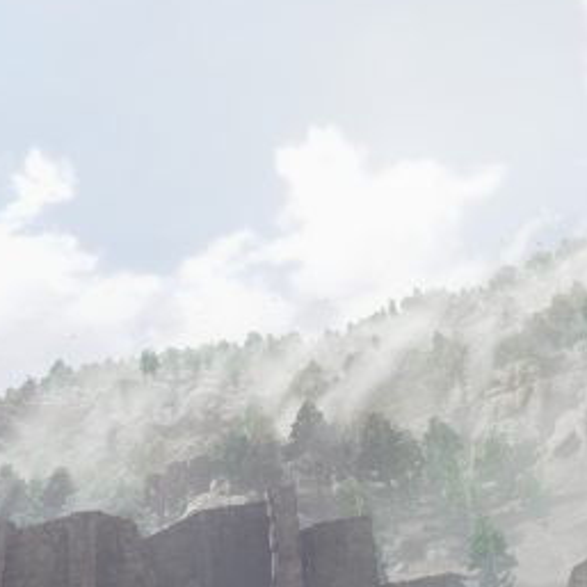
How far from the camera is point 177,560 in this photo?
2014 inches

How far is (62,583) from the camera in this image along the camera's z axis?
138ft

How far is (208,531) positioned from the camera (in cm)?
5096

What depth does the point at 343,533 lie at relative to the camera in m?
55.2

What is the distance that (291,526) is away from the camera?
1834 inches

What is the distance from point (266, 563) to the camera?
50.8 meters
